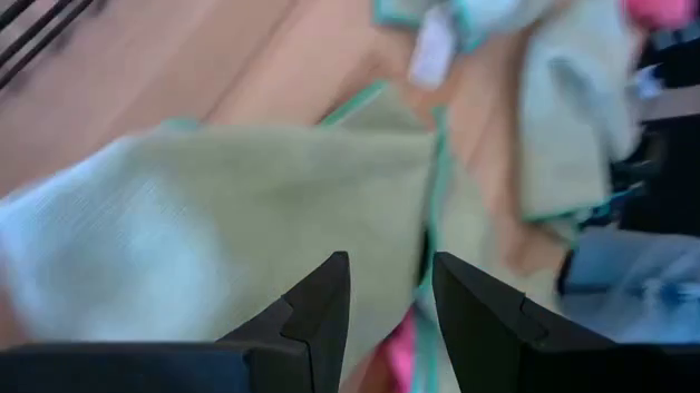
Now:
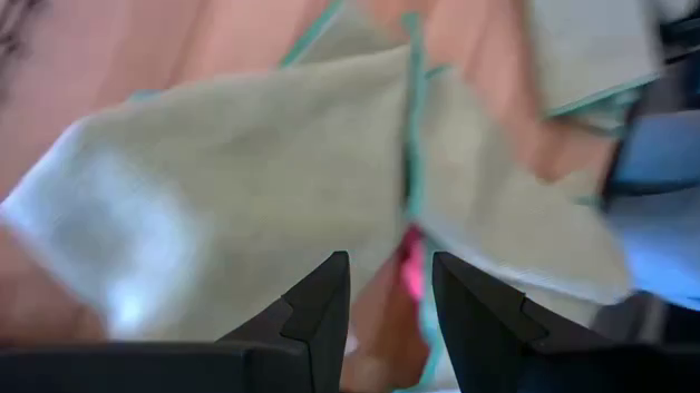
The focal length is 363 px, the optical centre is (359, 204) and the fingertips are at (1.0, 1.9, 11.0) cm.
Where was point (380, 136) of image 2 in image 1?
[406, 211]
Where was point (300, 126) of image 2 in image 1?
[337, 188]
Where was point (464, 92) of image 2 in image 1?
[468, 183]
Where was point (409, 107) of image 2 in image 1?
[430, 189]
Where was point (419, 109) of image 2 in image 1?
[438, 192]
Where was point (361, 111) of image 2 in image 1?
[391, 185]
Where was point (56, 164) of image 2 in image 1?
[90, 175]
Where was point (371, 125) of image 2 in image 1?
[400, 199]
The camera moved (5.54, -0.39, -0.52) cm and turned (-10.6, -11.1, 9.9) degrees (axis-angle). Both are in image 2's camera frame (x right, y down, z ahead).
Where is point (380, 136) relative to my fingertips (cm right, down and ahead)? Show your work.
Same point in image 1: (406, 211)
Lens distortion: small
Without the rotation = (406, 211) rotated by (10.6, 11.1, -9.9) degrees = (476, 127)
Parallax in x = 476 - 380 = 96 px
Pixels from centre = 476 - 359 = 117 px
Depth = (focal length · move right - pixels from centre · move ahead) / parallax = (363 · 5.54 - 117 · (-0.52)) / 96 = (2011.02 - (-60.84)) / 96 = 2071.86 / 96 = 21.6 cm
Right of the camera = (x - centre x) · depth / focal length = (380 - 359) · 21.6 / 363 = 1.2 cm
Down from the camera = (y - centre y) · depth / focal length = (136 - 204) · 21.6 / 363 = -4.0 cm
Offset = (right, down, depth) - fingertips = (1.2, -4.0, 21.6) - (1.0, 1.9, 11.0) = (0.2, -5.9, 10.6) cm
Between the fingers? no
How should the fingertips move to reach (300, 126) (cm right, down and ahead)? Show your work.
Same point in image 1: (337, 188)
Lens distortion: small
Without the rotation = (337, 188) rotated by (10.6, 11.1, -9.9) degrees = (399, 117)
Parallax in x = 399 - 300 = 99 px
Pixels from centre = 399 - 359 = 40 px
Depth = (focal length · move right - pixels from centre · move ahead) / parallax = (363 · 5.54 - 40 · (-0.52)) / 99 = (2011.02 - (-20.8)) / 99 = 2031.82 / 99 = 20.5 cm
Right of the camera = (x - centre x) · depth / focal length = (300 - 359) · 20.5 / 363 = -3.3 cm
Down from the camera = (y - centre y) · depth / focal length = (126 - 204) · 20.5 / 363 = -4.4 cm
Offset = (right, down, depth) - fingertips = (-3.3, -4.4, 20.5) - (1.0, 1.9, 11.0) = (-4.3, -6.3, 9.5) cm
Between the fingers? no
